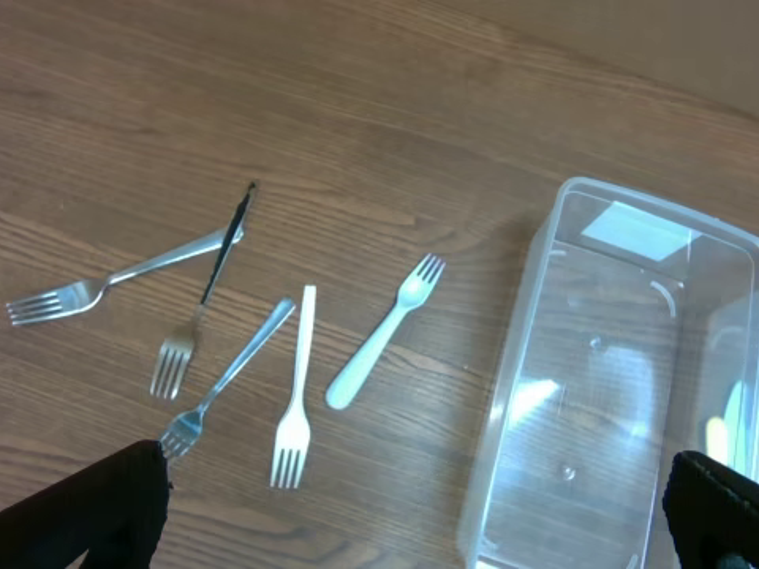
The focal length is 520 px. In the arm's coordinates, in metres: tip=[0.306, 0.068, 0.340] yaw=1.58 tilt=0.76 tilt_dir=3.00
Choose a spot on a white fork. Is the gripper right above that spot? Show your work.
White fork: pixel (293, 437)
Where the gripper would land: (356, 446)
Gap right in the picture ≈ -0.052 m
Gap up in the picture ≈ 0.006 m
Picture right, in the arm's axes = (cos(yaw), sin(yaw)) = (cos(1.58), sin(1.58)) = (-0.009, 1.000)
Picture up, in the arm's axes = (-sin(yaw), cos(yaw)) = (-1.000, -0.009)
Move = gap right × picture right + gap up × picture up = -0.052 × (-0.009, 1.000) + 0.006 × (-1.000, -0.009) = (-0.006, -0.052) m
New position = tip + move = (0.306, 0.068) + (-0.006, -0.052) = (0.300, 0.016) m
Distance to move = √((-0.006)² + (-0.052)²) = 0.052 m
Lined up (within 0.02 m)? 0.052 ≥ 0.02, so no
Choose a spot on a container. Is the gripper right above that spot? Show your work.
Container: pixel (636, 354)
Where the gripper would land: (356, 446)
Gap right in the picture ≈ 0.256 m
Gap up in the picture ≈ 0.083 m
Picture right, in the arm's axes = (cos(yaw), sin(yaw)) = (cos(1.58), sin(1.58)) = (-0.009, 1.000)
Picture up, in the arm's axes = (-sin(yaw), cos(yaw)) = (-1.000, -0.009)
Move = gap right × picture right + gap up × picture up = 0.256 × (-0.009, 1.000) + 0.083 × (-1.000, -0.009) = (-0.085, 0.255) m
New position = tip + move = (0.306, 0.068) + (-0.085, 0.255) = (0.221, 0.323) m
Distance to move = √((-0.085)² + 0.255²) = 0.269 m
Lined up (within 0.02 m)? 0.269 ≥ 0.02, so no
